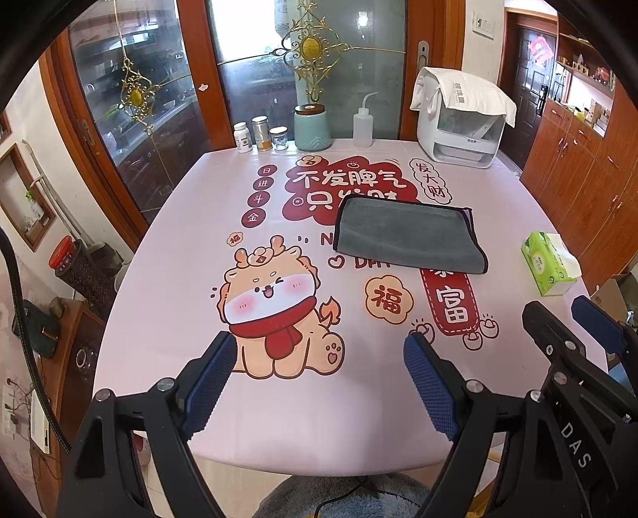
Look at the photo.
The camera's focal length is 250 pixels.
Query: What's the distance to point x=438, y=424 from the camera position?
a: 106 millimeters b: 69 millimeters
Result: b
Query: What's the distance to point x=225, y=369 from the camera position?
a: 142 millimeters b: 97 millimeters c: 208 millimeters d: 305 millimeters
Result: b
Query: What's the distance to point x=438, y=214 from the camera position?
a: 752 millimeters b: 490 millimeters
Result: b
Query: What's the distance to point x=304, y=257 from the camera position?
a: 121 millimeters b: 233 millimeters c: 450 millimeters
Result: c
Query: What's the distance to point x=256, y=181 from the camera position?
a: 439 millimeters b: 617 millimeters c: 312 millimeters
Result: b
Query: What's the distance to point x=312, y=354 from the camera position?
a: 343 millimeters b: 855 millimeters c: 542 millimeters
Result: a
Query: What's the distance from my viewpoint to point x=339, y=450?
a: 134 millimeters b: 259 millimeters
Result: b
